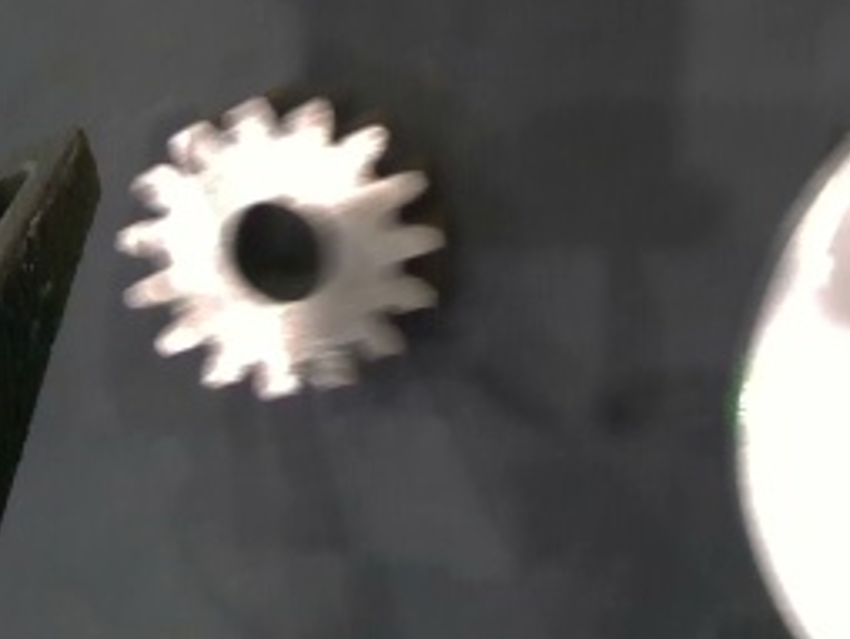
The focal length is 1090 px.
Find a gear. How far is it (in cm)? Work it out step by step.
Pixel: (245, 289)
Opposite edges: (198, 124), (358, 363)
Apparent size = sqrt((358 - 198)^2 + (363 - 124)^2) = 288 px
Real size ≈ 4.0 cm
Depth = focal length * real size / apparent size = 1090 * 4.0 / 288 = 15.1 cm
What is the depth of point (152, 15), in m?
0.17
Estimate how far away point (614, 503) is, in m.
0.18
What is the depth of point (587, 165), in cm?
17.1
